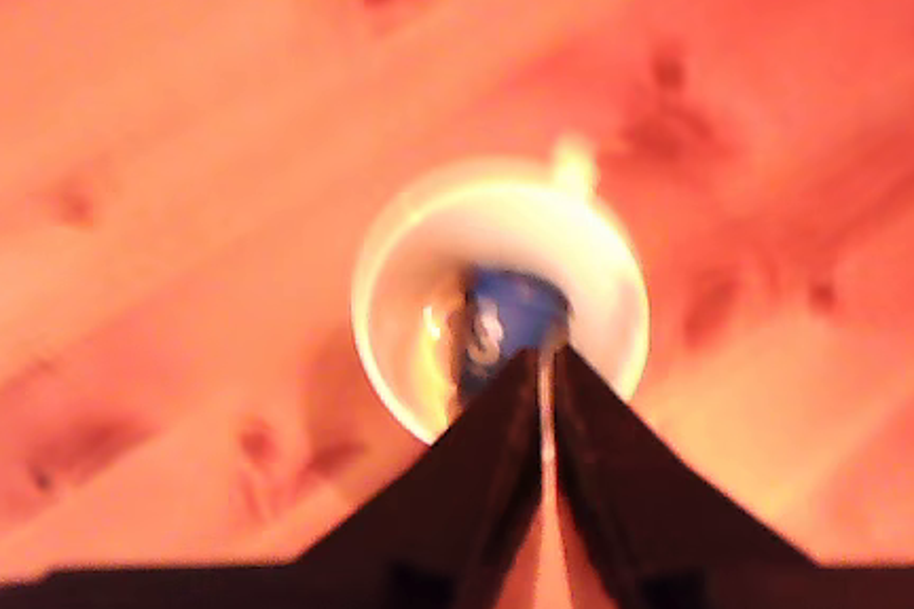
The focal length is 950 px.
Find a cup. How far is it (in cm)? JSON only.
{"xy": [491, 242], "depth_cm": 30.7}
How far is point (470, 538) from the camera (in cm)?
8.1
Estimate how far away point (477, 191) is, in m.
0.28
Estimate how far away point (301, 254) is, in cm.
35.1
